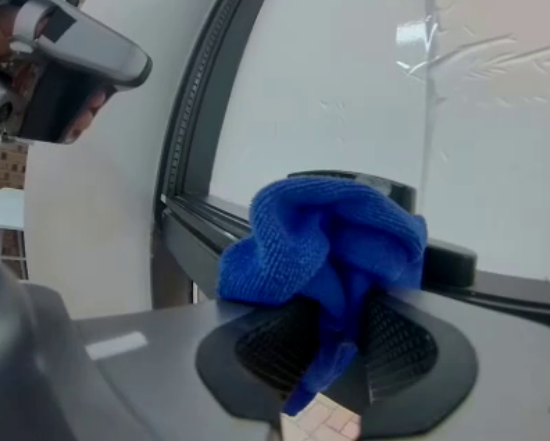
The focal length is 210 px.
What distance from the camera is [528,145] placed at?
73 mm

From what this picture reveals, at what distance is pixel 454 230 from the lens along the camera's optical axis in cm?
12.7

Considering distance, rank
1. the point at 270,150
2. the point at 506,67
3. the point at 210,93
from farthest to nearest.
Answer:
the point at 210,93 → the point at 270,150 → the point at 506,67

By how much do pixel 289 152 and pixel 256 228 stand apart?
20.9cm

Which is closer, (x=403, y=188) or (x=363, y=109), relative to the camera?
(x=403, y=188)

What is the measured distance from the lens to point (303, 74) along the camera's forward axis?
0.826 ft

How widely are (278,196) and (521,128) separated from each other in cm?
18.9

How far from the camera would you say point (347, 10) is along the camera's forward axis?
190 mm

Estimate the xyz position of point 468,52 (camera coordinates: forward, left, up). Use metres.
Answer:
(0.093, -0.165, 0.150)

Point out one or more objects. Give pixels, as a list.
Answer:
- handle [446,263]
- bunched blue cloth [325,239]

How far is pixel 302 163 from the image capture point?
25.3 centimetres

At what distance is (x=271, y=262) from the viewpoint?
0.081m

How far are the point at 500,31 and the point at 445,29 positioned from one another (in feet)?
0.189

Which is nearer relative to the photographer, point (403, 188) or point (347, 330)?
point (347, 330)

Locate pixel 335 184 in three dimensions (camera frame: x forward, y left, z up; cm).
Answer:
(8.0, -2.4, 1.4)

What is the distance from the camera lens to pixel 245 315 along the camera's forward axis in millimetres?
79

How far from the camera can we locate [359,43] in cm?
18.2
